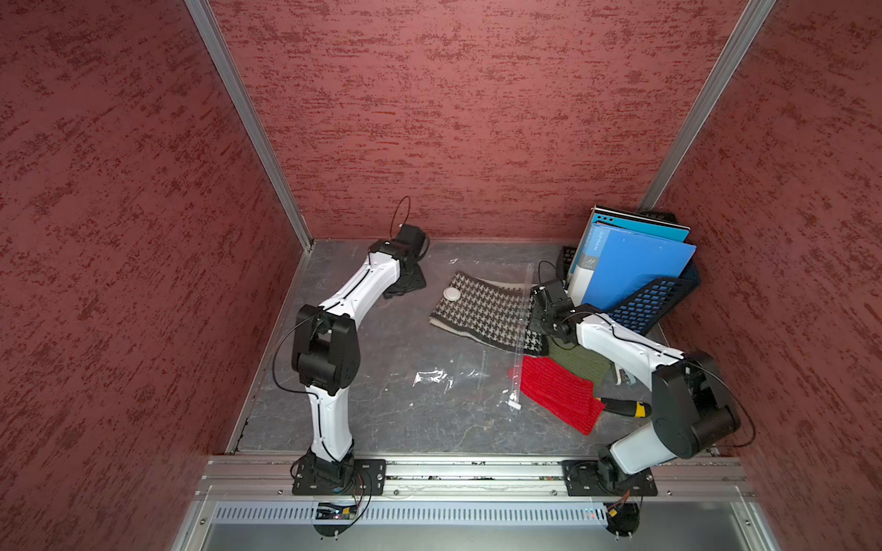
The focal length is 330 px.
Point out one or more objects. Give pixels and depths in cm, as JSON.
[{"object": "teal notebook", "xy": [618, 217], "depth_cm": 87.8}, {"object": "aluminium front rail", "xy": [410, 478], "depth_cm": 76.5}]
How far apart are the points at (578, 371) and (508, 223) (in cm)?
54.5
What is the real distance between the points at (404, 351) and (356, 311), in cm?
46.6
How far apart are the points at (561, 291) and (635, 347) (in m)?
0.220
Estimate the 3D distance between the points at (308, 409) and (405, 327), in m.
0.324
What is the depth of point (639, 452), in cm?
58.4
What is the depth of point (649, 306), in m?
0.876
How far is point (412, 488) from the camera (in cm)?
74.2
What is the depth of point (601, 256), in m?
0.881
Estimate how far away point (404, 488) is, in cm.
74.3
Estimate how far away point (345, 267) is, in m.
1.156
